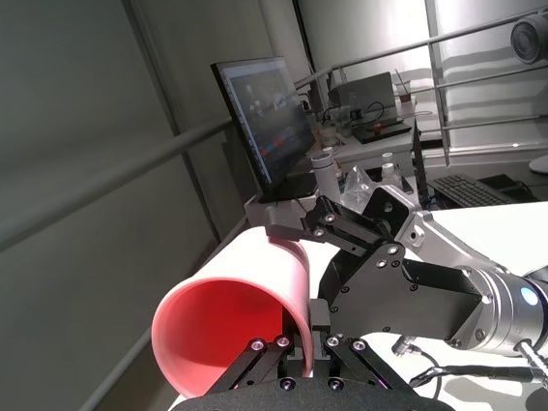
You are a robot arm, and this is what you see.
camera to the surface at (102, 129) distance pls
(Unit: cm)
106.8 cm

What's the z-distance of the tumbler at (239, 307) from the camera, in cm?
21.4 cm

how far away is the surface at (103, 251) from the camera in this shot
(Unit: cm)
99.9 cm

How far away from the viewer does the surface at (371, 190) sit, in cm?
114.1 cm

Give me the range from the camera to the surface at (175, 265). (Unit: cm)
125.4 cm

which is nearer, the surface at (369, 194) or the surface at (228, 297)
the surface at (228, 297)

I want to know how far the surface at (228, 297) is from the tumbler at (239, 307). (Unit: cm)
0.8 cm

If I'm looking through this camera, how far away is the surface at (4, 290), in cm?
76.0 cm

